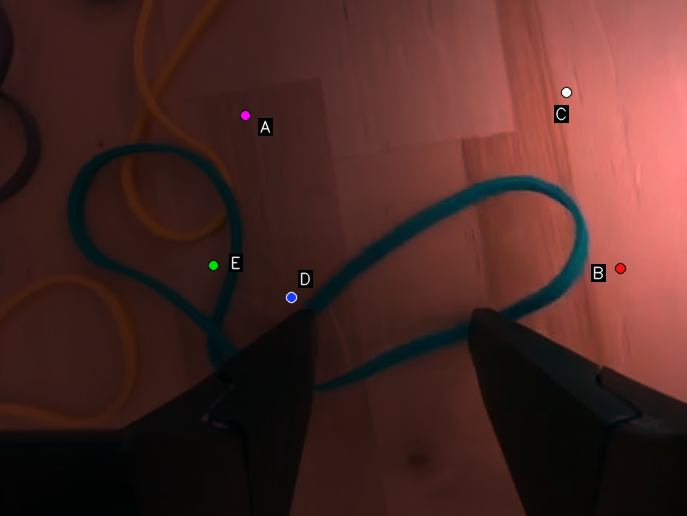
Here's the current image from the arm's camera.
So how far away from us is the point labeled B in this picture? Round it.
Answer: 3 inches
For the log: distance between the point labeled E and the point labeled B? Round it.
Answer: 3 inches
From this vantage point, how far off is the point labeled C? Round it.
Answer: 3 inches
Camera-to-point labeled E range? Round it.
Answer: 4 inches
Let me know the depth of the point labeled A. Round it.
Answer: 4 inches
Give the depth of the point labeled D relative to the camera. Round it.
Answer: 4 inches
